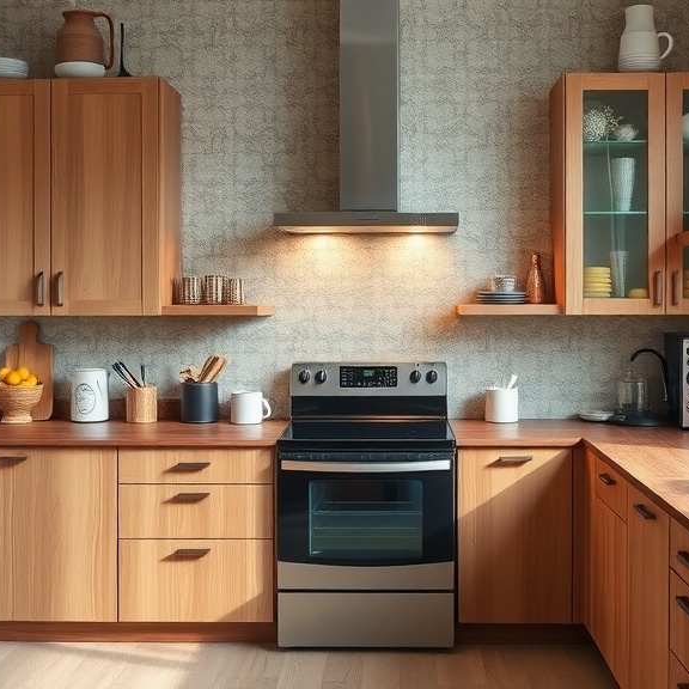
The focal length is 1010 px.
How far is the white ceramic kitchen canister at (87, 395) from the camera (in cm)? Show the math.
Edges: (89, 368), (89, 423)
Actual size ≈ 22.4 cm
Apparent size = 423 − 368 = 55 px
Depth = focal length × actual size / apparent size = 1010 × 22.4 / 55 = 411.3 cm
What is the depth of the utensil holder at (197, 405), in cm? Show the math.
Edges: (200, 382), (200, 423)
Actual size ≈ 16.6 cm
Apparent size = 423 − 382 = 41 px
Depth = focal length × actual size / apparent size = 1010 × 16.6 / 41 = 408.9 cm
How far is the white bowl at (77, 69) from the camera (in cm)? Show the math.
Edges: (54, 69), (106, 69)
Actual size ≈ 20.5 cm
Apparent size = 106 − 54 = 52 px
Depth = focal length × actual size / apparent size = 1010 × 20.5 / 52 = 398.2 cm
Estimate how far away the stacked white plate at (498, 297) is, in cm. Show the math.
Edges: (475, 297), (526, 297)
Actual size ≈ 19.9 cm
Apparent size = 526 − 475 = 51 px
Depth = focal length × actual size / apparent size = 1010 × 19.9 / 51 = 394.1 cm
